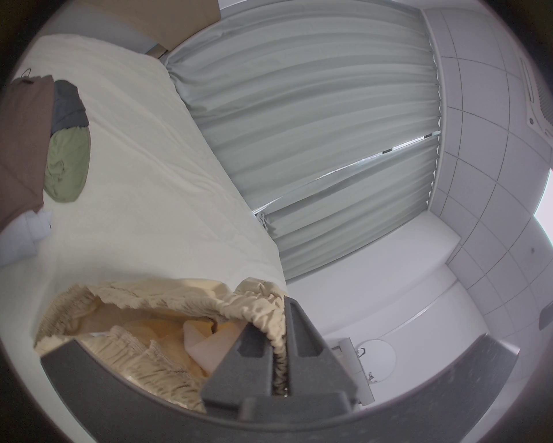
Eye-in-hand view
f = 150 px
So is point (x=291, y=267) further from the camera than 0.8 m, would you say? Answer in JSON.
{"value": true}
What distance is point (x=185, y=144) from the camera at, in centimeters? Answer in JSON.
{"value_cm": 60.1}
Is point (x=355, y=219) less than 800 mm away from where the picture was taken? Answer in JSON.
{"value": false}
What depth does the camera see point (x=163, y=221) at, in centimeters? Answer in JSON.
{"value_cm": 33.8}
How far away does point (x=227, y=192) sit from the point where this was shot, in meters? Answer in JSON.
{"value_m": 0.939}
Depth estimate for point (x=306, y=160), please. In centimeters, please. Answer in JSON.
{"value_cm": 116.7}
